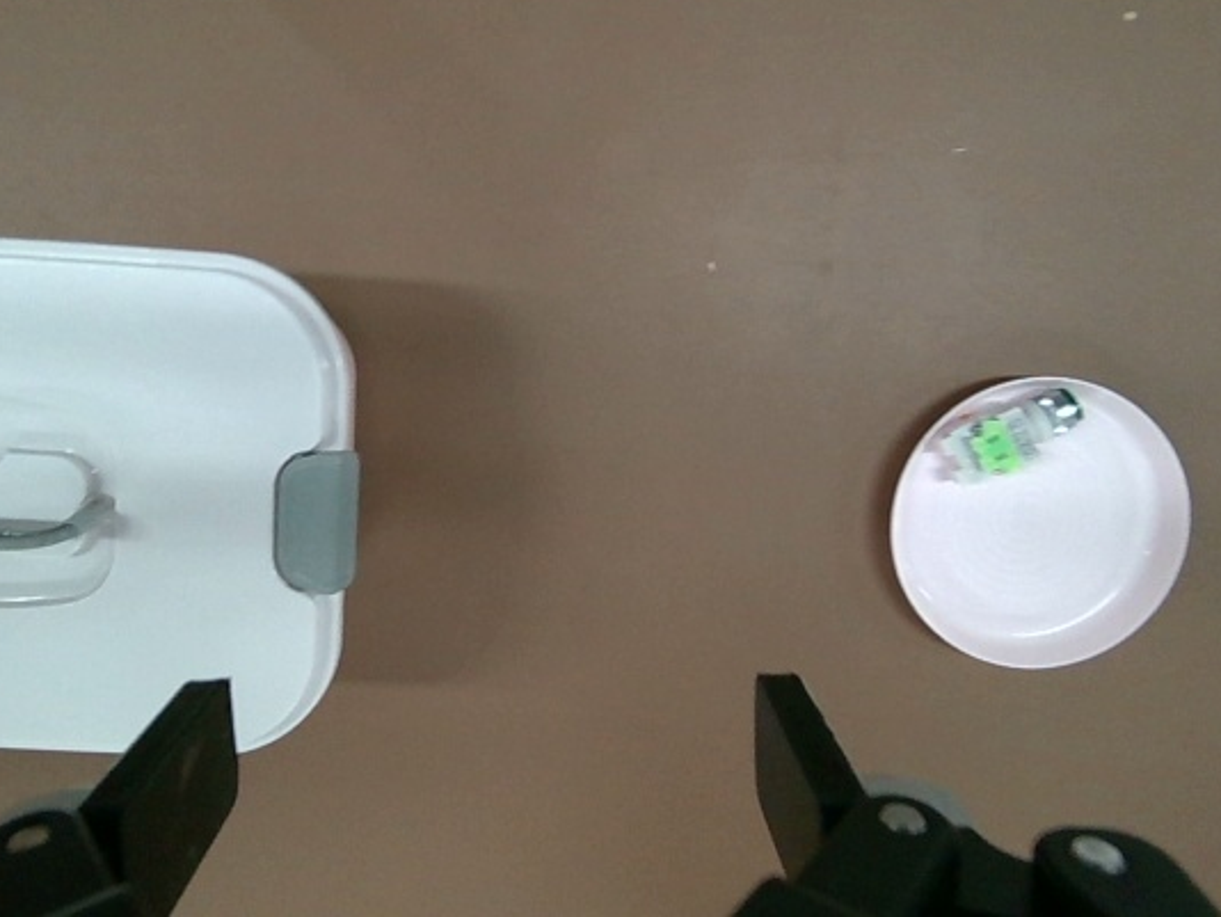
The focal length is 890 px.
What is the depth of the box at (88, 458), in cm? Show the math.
True size ≈ 23.9 cm
Edge pixels: (88, 245), (88, 751)
Apparent size = 751 − 245 = 506 px
Distance = focal length × true size / apparent size = 890 × 23.9 / 506 = 42.0 cm
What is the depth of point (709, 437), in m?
0.56
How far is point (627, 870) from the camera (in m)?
0.58
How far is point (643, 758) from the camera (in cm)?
57.7
